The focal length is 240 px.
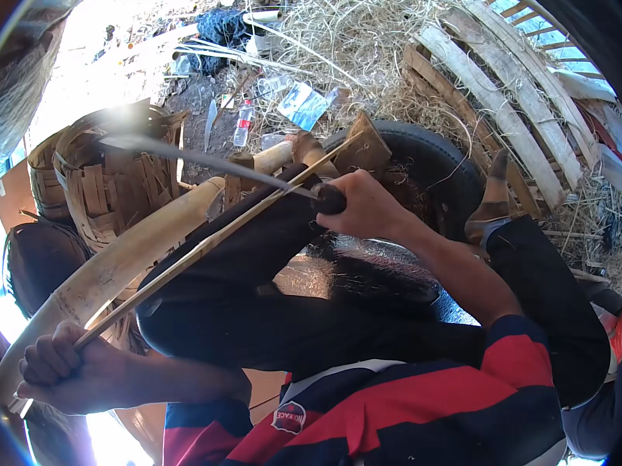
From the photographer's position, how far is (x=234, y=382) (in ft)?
0.90

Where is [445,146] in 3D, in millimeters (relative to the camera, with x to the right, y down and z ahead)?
(317, -205, 473)

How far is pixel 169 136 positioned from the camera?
47.1 cm

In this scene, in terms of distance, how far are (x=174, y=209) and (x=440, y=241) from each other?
18.59 inches

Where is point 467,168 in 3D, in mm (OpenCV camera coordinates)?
(376, -154, 468)

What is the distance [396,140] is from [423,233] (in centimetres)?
33.4

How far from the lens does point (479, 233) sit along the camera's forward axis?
43.9 centimetres

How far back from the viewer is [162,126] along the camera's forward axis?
1.842 ft

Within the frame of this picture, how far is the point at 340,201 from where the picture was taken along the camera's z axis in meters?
0.28

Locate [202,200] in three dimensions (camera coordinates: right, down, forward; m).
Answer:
(-0.236, -0.069, 0.476)

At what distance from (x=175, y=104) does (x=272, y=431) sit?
1563 mm

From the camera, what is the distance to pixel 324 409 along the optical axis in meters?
0.21

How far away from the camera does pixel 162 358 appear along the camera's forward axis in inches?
8.55

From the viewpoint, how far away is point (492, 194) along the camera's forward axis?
400mm

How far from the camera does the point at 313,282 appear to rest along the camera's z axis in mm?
541

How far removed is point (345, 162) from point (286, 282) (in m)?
0.32
